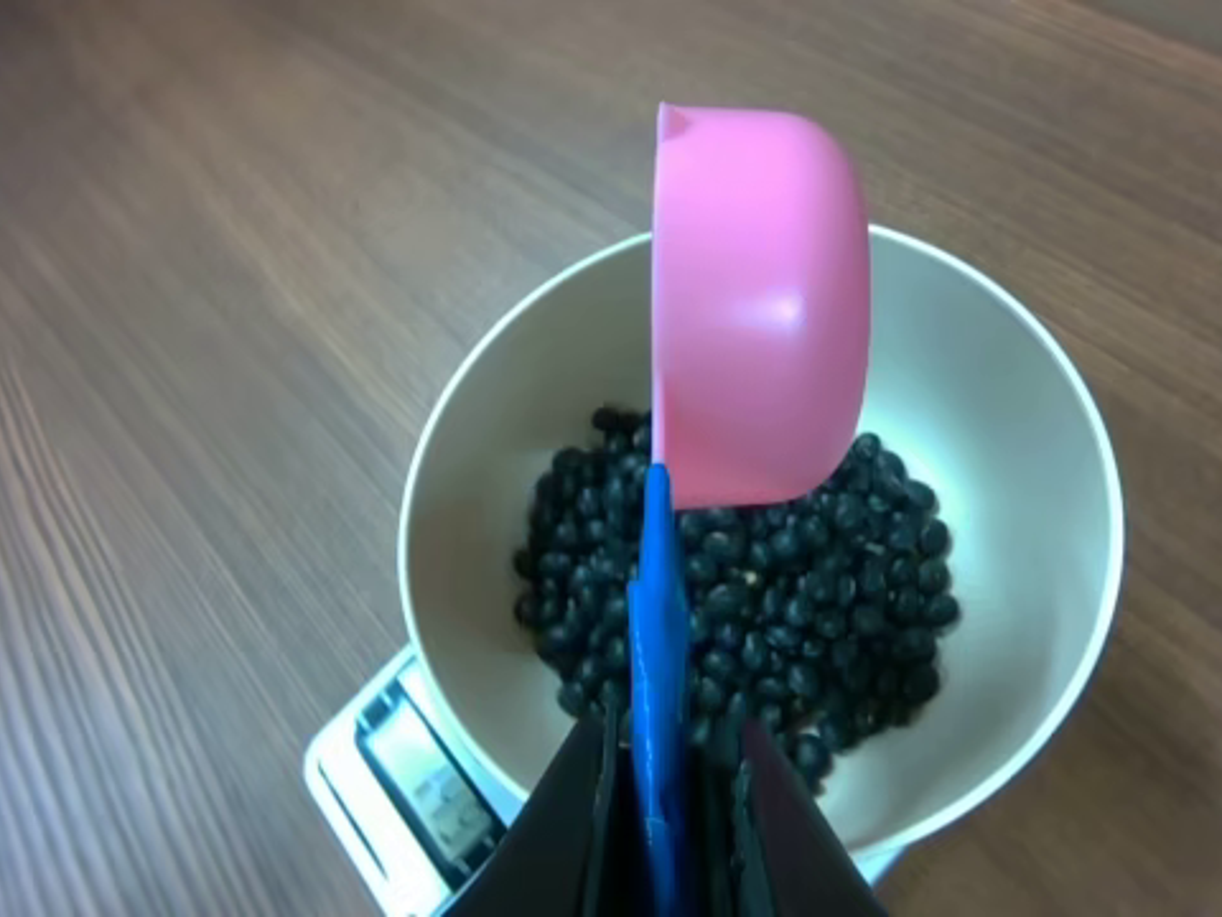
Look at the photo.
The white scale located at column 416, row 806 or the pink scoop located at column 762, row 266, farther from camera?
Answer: The white scale, I'd say.
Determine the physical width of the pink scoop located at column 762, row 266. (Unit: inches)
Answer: roughly 1.4 inches
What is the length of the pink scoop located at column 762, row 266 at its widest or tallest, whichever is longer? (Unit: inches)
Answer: Estimated 2.7 inches.
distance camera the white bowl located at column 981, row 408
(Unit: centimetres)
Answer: Depth: 22.3 centimetres.
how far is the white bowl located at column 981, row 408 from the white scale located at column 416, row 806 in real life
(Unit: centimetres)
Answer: I'd say 20.6 centimetres.
